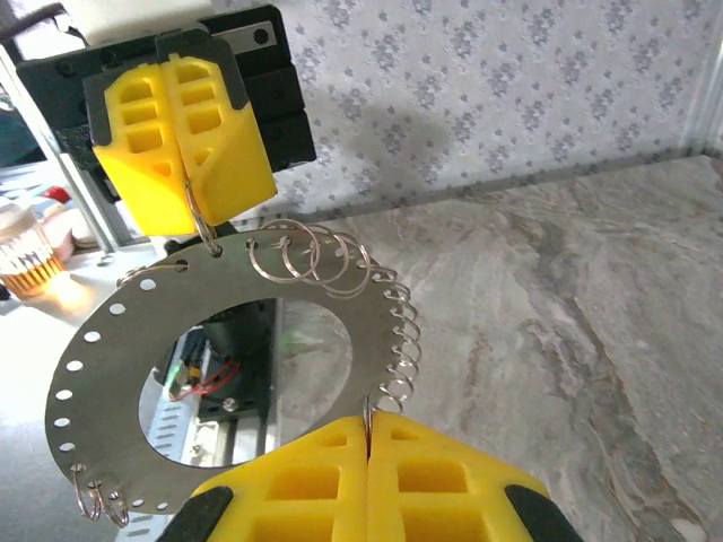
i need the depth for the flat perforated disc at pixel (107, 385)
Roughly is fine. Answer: 0.15 meters.
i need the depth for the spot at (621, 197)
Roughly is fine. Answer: 0.66 meters.
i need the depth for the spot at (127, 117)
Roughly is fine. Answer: 0.14 meters.
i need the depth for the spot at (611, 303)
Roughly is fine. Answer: 0.48 meters.
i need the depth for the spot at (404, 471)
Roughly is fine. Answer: 0.07 meters.
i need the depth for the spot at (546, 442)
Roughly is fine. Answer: 0.37 meters.
